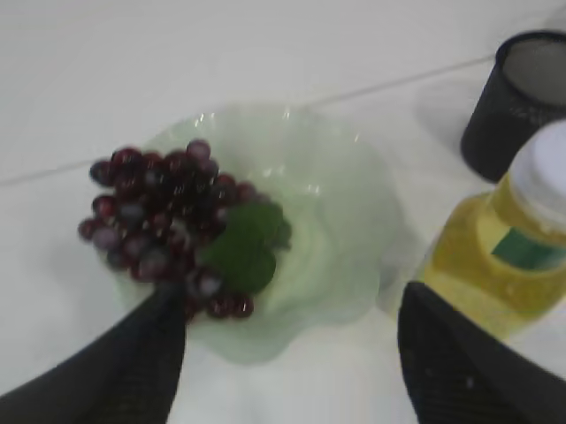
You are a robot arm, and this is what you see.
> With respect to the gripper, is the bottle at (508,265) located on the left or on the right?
Right.
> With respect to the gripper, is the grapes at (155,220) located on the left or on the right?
Left.
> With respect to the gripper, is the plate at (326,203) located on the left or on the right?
Right.
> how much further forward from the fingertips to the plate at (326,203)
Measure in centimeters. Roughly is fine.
Around 24 cm.
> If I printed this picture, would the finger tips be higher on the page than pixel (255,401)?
Yes.
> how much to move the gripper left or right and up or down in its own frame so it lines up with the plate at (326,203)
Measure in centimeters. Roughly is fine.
Right: 3 cm, then down: 6 cm.
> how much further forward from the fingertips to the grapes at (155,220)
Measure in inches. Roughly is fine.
Around 7 in.
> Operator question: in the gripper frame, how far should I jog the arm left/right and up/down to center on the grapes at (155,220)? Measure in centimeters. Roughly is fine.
Left: 9 cm, then down: 5 cm.
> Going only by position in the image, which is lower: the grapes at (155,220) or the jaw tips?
The jaw tips.
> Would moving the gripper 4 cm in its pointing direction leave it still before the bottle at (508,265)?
Yes.
